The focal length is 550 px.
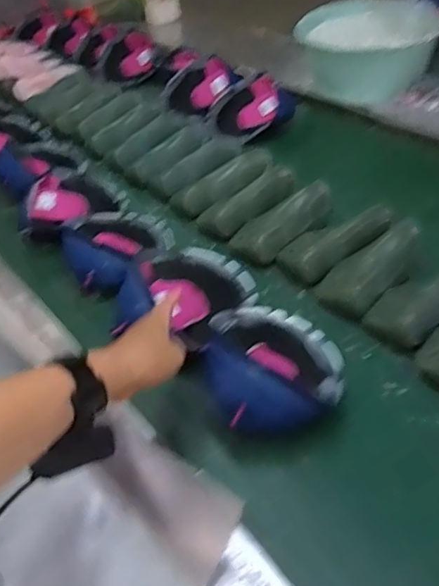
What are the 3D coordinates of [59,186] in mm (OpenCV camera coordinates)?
(-290, -193, 1001)

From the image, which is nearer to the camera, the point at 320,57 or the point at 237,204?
the point at 237,204

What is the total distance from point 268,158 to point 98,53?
86.1 centimetres

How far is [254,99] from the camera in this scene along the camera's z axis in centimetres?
121.9

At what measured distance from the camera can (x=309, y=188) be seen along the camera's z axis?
891 millimetres

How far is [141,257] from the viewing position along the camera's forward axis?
0.763 metres

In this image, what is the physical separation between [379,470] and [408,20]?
1092 mm

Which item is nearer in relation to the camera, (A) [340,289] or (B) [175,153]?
(A) [340,289]

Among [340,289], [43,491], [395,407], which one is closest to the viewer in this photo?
[43,491]

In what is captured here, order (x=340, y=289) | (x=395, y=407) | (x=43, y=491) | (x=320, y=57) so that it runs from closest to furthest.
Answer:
1. (x=43, y=491)
2. (x=395, y=407)
3. (x=340, y=289)
4. (x=320, y=57)

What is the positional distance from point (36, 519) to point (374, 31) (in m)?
1.254

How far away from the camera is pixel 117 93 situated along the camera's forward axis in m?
1.291

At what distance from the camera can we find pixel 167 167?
3.461 ft

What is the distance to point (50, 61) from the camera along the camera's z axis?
4.968 ft

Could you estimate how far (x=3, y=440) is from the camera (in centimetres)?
35.7

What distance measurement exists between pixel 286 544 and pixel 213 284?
362 mm

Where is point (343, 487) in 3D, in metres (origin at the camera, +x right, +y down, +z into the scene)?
(0.133, 0.209, 0.589)

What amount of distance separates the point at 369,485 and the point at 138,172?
72.0 cm

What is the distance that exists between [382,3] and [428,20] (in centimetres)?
10.9

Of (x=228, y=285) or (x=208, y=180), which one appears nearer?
(x=228, y=285)

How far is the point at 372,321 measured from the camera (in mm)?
733

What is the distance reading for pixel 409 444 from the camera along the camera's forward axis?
600mm

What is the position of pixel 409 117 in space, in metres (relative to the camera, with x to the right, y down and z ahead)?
(0.390, -0.361, 1.155)
